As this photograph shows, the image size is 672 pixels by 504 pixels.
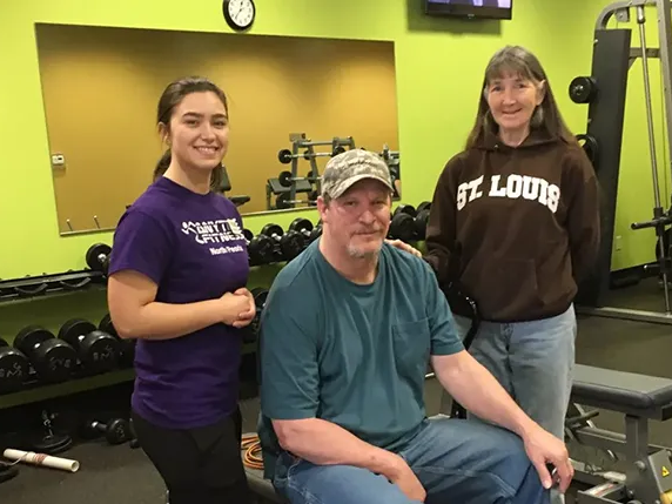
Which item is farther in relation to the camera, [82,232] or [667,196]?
[667,196]

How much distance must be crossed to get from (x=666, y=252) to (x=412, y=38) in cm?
263

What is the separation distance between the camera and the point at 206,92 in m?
1.52

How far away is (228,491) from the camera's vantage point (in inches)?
60.0

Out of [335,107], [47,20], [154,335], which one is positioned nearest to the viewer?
[154,335]

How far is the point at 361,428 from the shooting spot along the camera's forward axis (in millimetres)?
1538

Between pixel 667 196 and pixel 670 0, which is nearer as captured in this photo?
pixel 670 0

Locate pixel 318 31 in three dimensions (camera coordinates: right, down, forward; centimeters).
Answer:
(-10, -124, 428)

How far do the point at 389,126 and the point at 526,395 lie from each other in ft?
10.0

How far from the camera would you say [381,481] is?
4.68ft

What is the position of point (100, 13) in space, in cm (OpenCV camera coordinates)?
(-108, -109, 350)

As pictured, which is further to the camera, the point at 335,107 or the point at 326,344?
the point at 335,107

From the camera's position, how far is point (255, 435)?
2.24 meters

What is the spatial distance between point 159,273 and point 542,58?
4.76 m

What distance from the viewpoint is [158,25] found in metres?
3.69

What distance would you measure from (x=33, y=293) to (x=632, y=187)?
476 centimetres

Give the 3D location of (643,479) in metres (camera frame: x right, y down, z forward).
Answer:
(0.87, 0.64, 2.14)

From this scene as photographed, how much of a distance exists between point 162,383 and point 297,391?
259 millimetres

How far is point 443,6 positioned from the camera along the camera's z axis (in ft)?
15.5

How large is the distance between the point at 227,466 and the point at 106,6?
105 inches

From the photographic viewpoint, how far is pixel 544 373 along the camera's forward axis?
5.99 ft

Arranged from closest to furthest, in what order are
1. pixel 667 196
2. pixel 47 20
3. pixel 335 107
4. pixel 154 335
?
pixel 154 335, pixel 47 20, pixel 335 107, pixel 667 196

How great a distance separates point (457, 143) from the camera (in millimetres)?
5049
